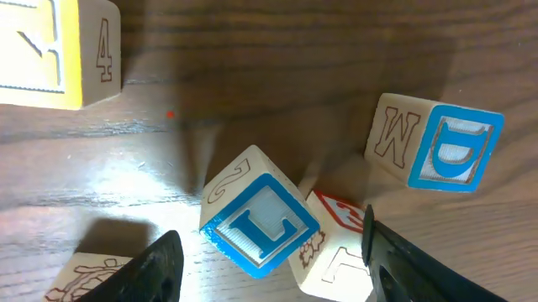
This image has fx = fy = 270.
**Relative to my gripper, is the yellow-faced cube on the left or the right?**
left

**Find the depth of the yellow-faced cube. Use cm. Number only.**
6.6

